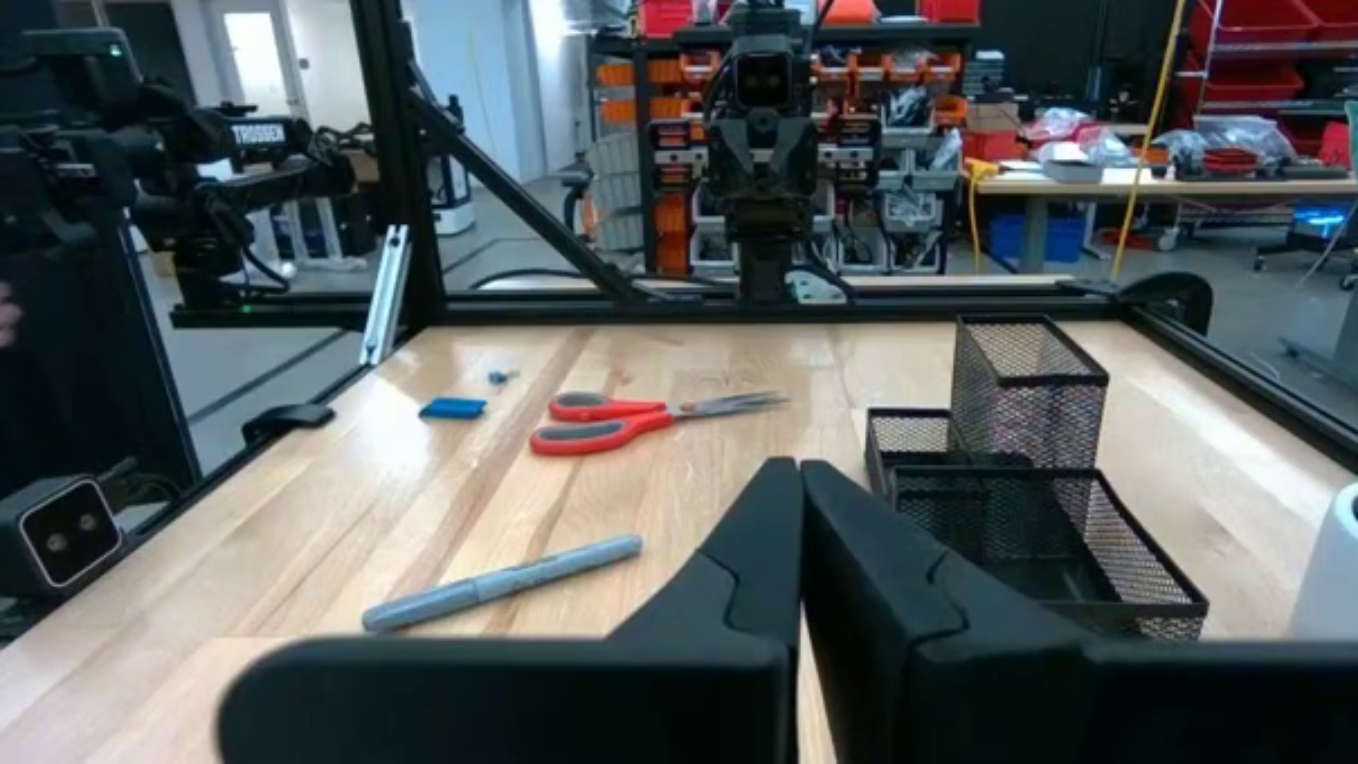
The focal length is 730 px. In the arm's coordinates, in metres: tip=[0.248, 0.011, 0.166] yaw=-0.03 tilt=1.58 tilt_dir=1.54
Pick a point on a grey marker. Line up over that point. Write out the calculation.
Grey marker: at (462, 594)
Where the gripper would land: below the picture
Error right in the picture ≈ -0.141 m
Error up in the picture ≈ 0.194 m
Picture right, in the arm's axes = (cos(yaw), sin(yaw)) = (cos(-0.03), sin(-0.03)) = (1.000, -0.030)
Picture up, in the arm's axes = (-sin(yaw), cos(yaw)) = (0.030, 1.000)
Move = error right · picture right + error up · picture up = -0.141 · (1.000, -0.030) + 0.194 · (0.030, 1.000) = (-0.135, 0.198) m
Goal = tip + move = (0.248, 0.011) + (-0.135, 0.198) = (0.113, 0.209) m
Length of the move = √((-0.135)² + 0.198²) = 0.240 m
Lined up before moving (within 0.02 m)? 0.240 ≥ 0.02, so no
